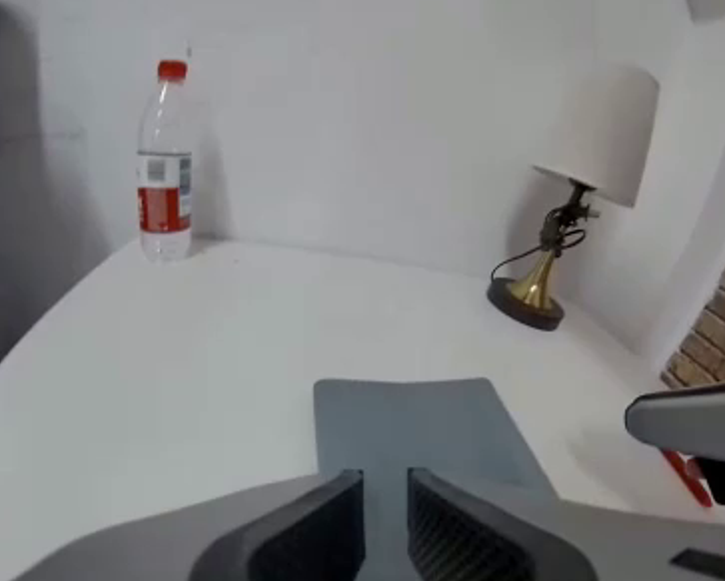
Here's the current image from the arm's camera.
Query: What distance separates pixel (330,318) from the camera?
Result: The depth is 31.8 cm.
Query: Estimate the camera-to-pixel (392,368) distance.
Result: Roughly 26.4 cm from the viewpoint.
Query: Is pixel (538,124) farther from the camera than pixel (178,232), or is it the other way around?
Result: Pixel (538,124), I'd say.
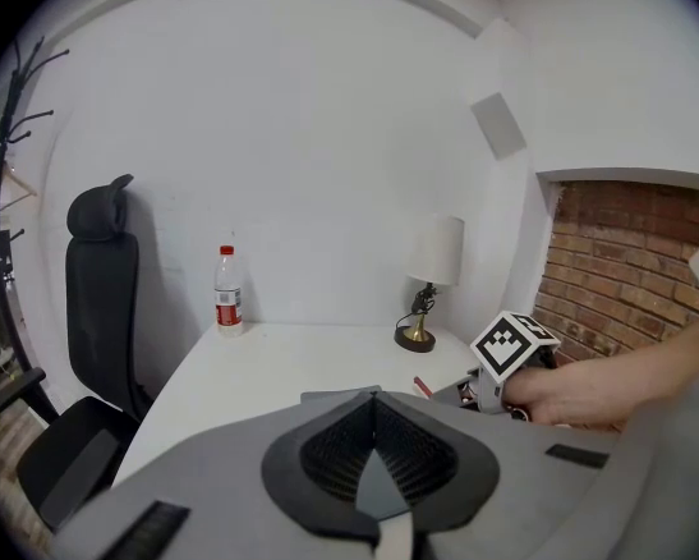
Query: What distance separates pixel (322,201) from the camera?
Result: The depth is 53.3 cm.
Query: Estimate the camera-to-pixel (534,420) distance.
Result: Roughly 12.0 cm from the viewpoint.
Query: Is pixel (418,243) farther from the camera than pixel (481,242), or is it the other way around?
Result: Pixel (481,242), I'd say.
